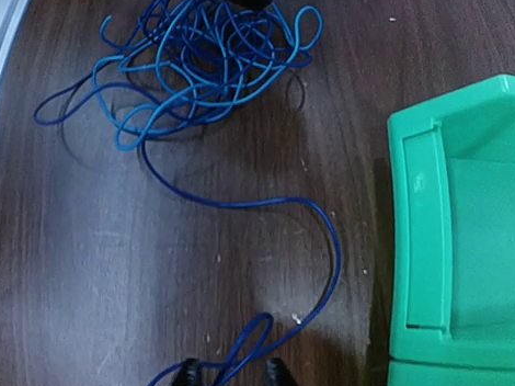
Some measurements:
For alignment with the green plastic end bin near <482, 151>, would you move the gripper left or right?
right
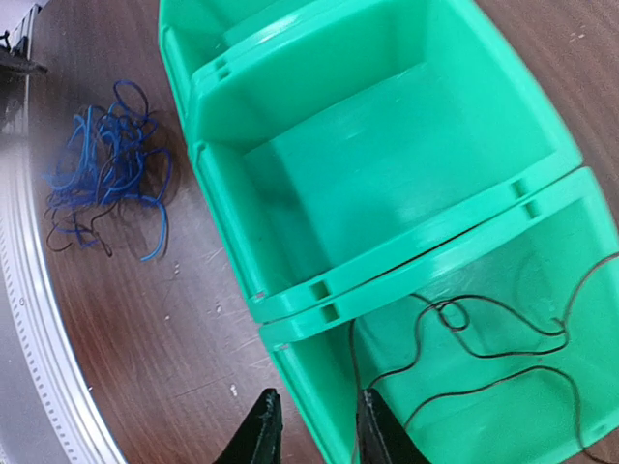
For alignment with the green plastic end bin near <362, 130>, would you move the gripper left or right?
right
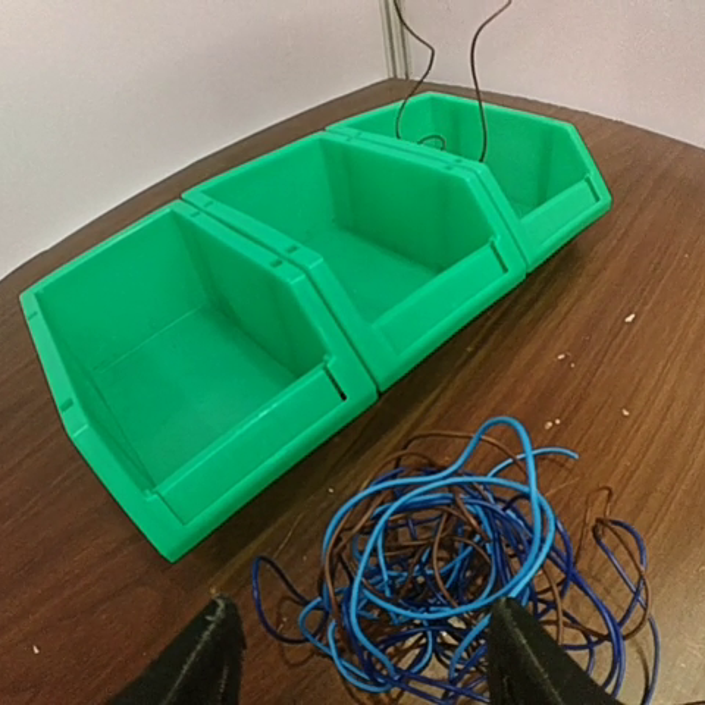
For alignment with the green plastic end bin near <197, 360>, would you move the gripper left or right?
left
